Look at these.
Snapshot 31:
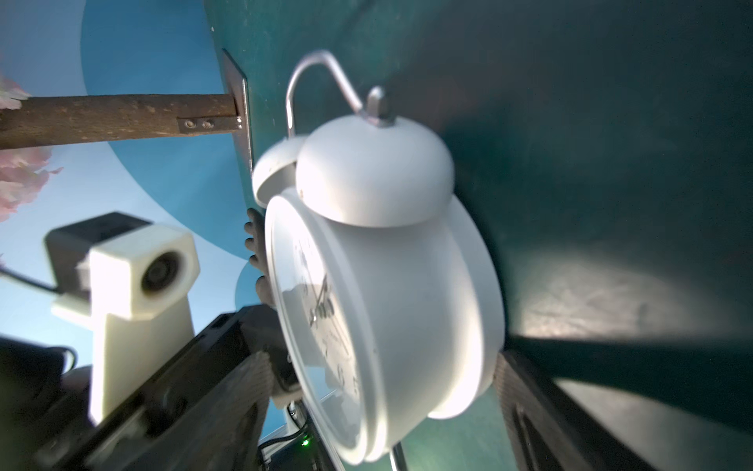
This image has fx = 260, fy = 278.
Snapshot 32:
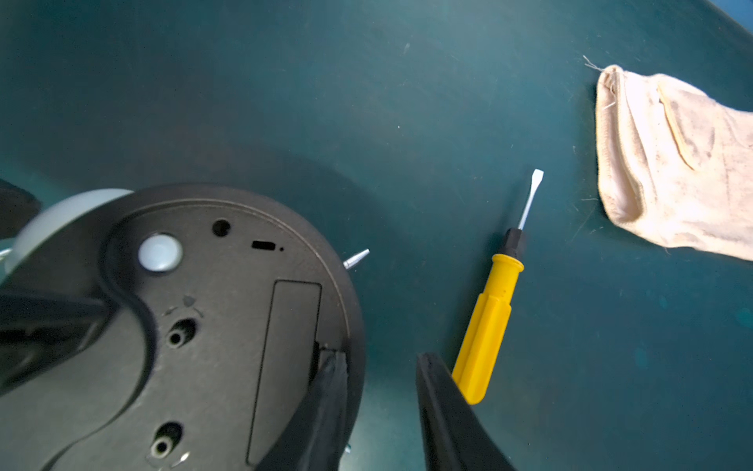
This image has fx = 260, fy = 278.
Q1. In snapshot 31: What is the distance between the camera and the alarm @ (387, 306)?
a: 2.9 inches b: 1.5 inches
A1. a

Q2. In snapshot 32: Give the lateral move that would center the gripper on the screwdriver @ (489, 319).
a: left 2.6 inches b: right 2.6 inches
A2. b

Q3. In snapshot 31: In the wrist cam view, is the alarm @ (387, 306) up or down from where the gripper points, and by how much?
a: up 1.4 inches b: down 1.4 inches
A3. a

